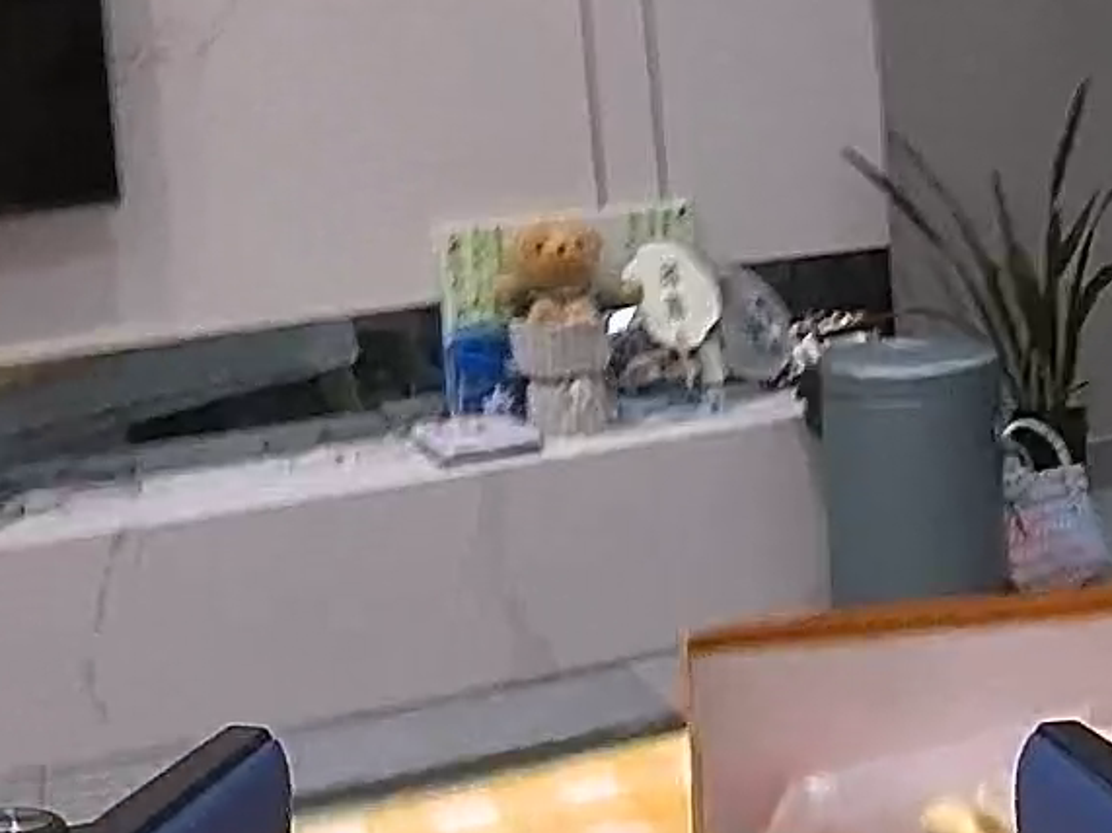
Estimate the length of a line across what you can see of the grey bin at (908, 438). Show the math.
Real size ≈ 24.1 cm
Opposite edges: (819, 475), (1002, 466)
Size in the image = √((1002 − 819)² + (475 − 466)²) = 183 px
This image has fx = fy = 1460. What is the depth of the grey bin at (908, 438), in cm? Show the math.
Depth = focal length × real size ÷ size in the image = 1460 × 24.1 ÷ 183 = 192.3 cm
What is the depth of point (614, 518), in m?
1.93
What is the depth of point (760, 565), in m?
2.02
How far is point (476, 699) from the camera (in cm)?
187.1
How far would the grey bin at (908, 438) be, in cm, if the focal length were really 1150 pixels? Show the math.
Depth = focal length × real size ÷ size in the image = 1150 × 24.1 ÷ 183 = 151.4 cm
